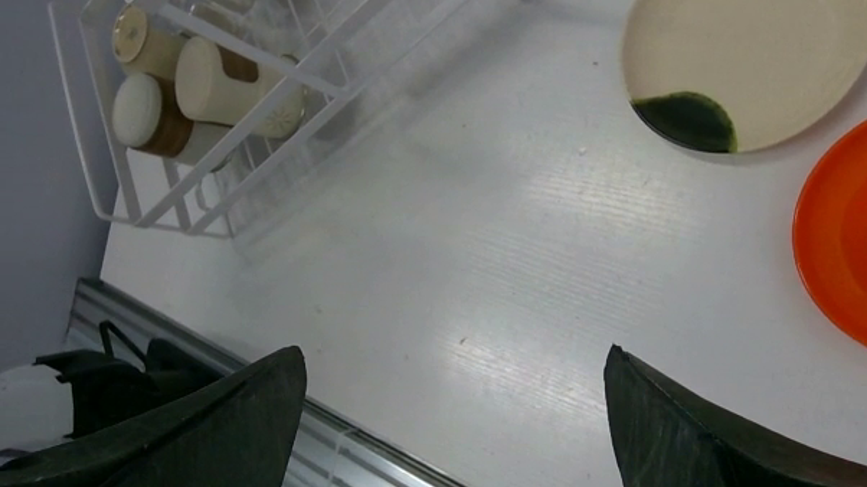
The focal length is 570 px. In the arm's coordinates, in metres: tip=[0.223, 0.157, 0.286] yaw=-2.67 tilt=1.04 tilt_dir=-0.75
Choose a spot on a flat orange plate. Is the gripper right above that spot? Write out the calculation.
Flat orange plate: at (864, 229)
Spot straight below the gripper: (672, 341)
Offset right in the picture ≈ 0.112 m
Offset up in the picture ≈ 0.066 m
Picture right, in the arm's axes = (cos(yaw), sin(yaw)) = (cos(-2.67), sin(-2.67)) = (-0.891, -0.454)
Picture up, in the arm's axes = (-sin(yaw), cos(yaw)) = (0.454, -0.891)
Move = offset right × picture right + offset up × picture up = 0.112 × (-0.891, -0.454) + 0.066 × (0.454, -0.891) = (-0.070, -0.110) m
Target = tip + move = (0.223, 0.157) + (-0.070, -0.110) = (0.153, 0.047) m
Distance to move = √((-0.070)² + (-0.110)²) = 0.130 m
Lined up (within 0.02 m)? 0.130 ≥ 0.02, so no
